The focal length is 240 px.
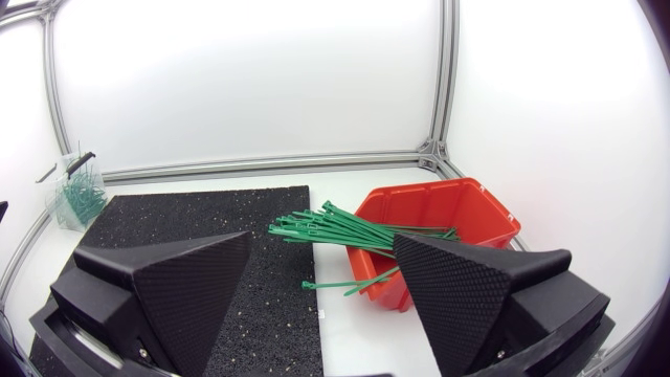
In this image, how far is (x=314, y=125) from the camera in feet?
2.01

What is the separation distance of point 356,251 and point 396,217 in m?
0.09

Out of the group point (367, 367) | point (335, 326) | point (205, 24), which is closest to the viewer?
point (367, 367)

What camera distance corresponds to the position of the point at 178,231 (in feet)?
1.34

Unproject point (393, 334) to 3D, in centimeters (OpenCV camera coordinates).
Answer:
(9.0, 21.0, 25.7)

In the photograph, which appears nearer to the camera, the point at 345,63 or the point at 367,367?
the point at 367,367

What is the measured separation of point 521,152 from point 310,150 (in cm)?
51.5

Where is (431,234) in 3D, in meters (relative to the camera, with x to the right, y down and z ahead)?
(0.186, 0.100, 0.377)

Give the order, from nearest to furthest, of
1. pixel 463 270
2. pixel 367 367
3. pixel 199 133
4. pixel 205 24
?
pixel 463 270 → pixel 367 367 → pixel 205 24 → pixel 199 133

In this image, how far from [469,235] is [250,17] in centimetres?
65.0

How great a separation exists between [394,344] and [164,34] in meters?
0.80

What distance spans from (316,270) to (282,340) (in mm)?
131

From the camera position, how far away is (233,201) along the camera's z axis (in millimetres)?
500

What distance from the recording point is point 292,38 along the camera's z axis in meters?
0.49

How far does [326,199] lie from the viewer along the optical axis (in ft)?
1.72

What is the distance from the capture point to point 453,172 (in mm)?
544

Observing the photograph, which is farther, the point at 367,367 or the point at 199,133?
the point at 199,133

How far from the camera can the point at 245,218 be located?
1.479 feet

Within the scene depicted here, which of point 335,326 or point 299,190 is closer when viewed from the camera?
point 335,326

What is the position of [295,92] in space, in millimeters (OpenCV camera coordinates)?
(-73, -209, 563)

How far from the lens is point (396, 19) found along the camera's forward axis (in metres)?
0.48

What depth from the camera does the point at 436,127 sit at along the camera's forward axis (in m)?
0.60

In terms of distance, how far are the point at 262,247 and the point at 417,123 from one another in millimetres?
516
